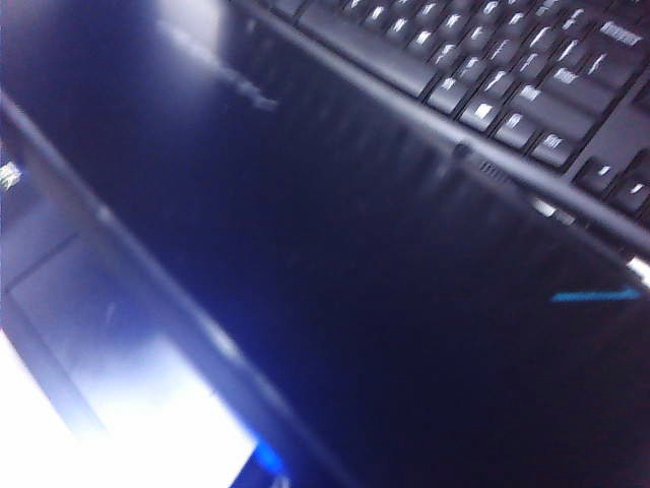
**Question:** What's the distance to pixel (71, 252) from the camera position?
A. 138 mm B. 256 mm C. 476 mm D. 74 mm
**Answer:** B. 256 mm

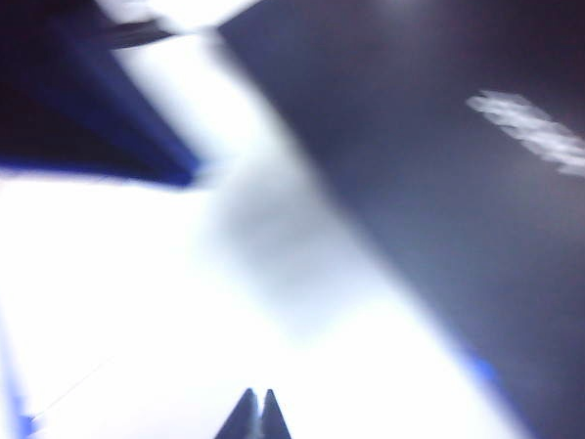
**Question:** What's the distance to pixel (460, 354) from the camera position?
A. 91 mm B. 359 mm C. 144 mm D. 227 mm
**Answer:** C. 144 mm

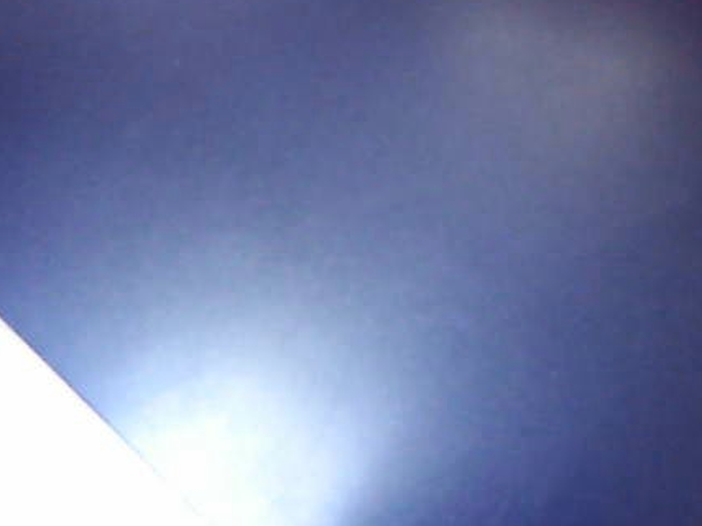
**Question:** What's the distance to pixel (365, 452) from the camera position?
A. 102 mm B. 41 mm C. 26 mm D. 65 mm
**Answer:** A. 102 mm

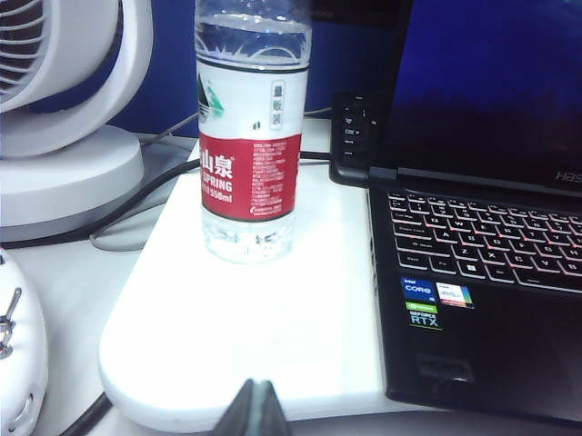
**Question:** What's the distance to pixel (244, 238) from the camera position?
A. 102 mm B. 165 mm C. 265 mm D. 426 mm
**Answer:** C. 265 mm

